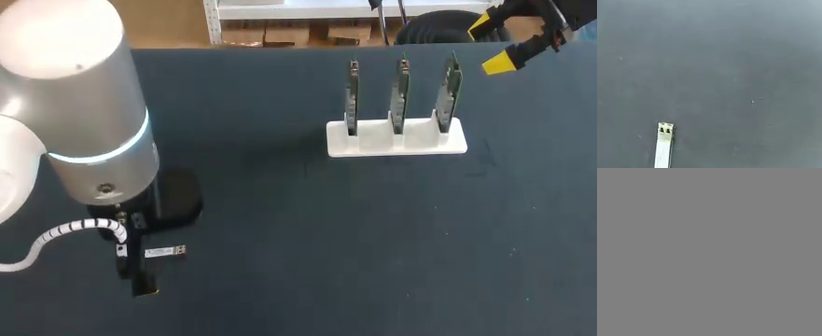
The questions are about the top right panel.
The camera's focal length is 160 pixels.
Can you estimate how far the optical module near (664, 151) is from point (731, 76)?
The real-world distance between point (731, 76) and the optical module near (664, 151) is approximately 9.5 cm.
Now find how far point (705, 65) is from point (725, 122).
As the crow flies, point (725, 122) to point (705, 65) is 5.7 cm.
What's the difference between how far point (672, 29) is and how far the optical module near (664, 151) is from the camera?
With the optical module near (664, 151) set to zero depth, point (672, 29) sits at 3.4 cm.
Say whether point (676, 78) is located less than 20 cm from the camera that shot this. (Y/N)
Y.
